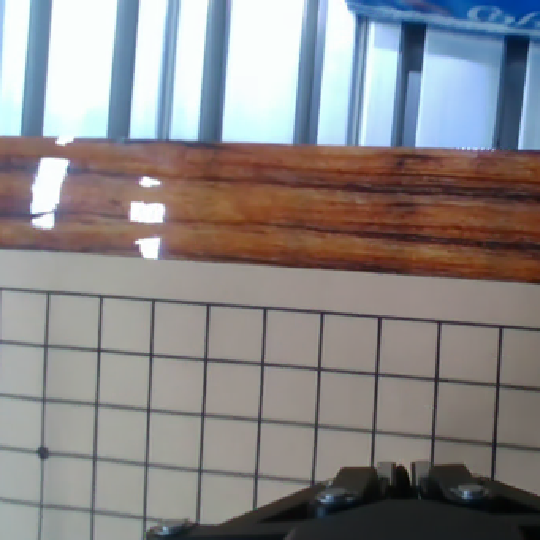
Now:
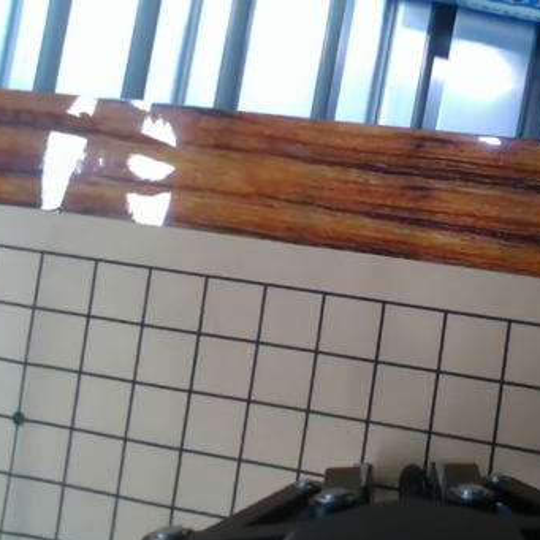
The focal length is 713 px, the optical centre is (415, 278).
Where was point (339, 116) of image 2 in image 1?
[321, 137]
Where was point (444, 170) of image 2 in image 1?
[426, 185]
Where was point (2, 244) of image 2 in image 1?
[8, 287]
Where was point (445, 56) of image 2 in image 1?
[419, 69]
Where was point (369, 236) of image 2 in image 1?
[360, 255]
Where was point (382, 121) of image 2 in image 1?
[363, 139]
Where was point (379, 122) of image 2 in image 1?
[360, 142]
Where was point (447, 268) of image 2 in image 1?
[437, 280]
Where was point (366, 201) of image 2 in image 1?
[354, 221]
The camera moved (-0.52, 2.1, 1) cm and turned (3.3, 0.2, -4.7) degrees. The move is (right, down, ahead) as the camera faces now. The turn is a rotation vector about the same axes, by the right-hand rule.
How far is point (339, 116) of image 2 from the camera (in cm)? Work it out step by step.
Same point in image 1: (321, 137)
Lens distortion: small
Without the rotation = (321, 137) rotated by (-3.3, -0.2, 4.7) degrees = (330, 172)
Parallax in y = 172 − 116 = 56 px
Pixels from centre = 172 − 278 = -106 px
Depth = (focal length × move down − pixels from centre × move ahead) ÷ parallax = (713 × 2.1 − (-106) × 1) ÷ 56 = (1497.3 − (-106)) ÷ 56 = 1603.3 ÷ 56 = 28.6 cm
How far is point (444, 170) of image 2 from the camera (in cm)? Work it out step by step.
Same point in image 1: (426, 185)
Lens distortion: small
Without the rotation = (426, 185) rotated by (-3.3, -0.2, 4.7) degrees = (429, 228)
Parallax in y = 228 − 170 = 58 px
Pixels from centre = 228 − 278 = -50 px
Depth = (focal length × move down − pixels from centre × move ahead) ÷ parallax = (713 × 2.1 − (-50) × 1) ÷ 58 = (1497.3 − (-50)) ÷ 58 = 1547.3 ÷ 58 = 26.7 cm
